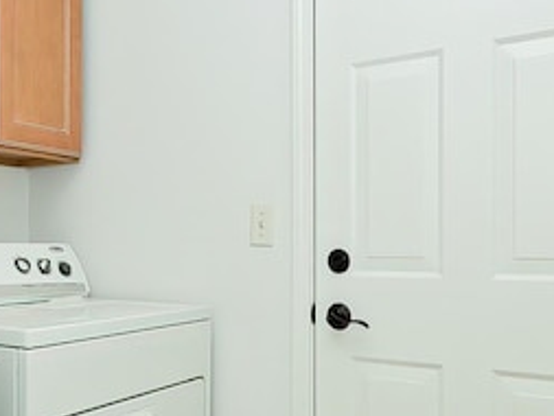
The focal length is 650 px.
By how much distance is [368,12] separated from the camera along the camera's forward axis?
69.4 inches

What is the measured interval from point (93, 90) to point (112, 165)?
27 centimetres

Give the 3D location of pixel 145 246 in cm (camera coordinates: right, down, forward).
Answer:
(-43, 13, 206)

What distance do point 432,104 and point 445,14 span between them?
212 mm

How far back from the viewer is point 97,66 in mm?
2195

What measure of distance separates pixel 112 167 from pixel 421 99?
1.02 metres

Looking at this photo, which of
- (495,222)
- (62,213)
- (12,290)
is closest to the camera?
(495,222)

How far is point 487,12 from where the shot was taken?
1624 mm

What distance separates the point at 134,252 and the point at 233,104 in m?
0.58

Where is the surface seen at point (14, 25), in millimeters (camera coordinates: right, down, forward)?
(-792, -542, 1932)

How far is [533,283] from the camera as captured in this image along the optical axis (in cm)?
154

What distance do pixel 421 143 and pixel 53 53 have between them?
119 centimetres

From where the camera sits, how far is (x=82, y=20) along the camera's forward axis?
7.28 ft

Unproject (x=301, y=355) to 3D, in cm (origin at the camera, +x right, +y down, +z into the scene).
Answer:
(6, 41, 177)

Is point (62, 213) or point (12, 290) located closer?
point (12, 290)

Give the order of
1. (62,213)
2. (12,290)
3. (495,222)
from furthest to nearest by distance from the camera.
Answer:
(62,213) > (12,290) > (495,222)

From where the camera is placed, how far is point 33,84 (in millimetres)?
1991

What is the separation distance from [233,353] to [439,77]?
0.93 meters

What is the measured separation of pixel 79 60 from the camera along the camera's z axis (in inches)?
85.5

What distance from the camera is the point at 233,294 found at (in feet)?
6.21

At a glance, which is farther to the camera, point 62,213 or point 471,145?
point 62,213

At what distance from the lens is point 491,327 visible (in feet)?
5.15
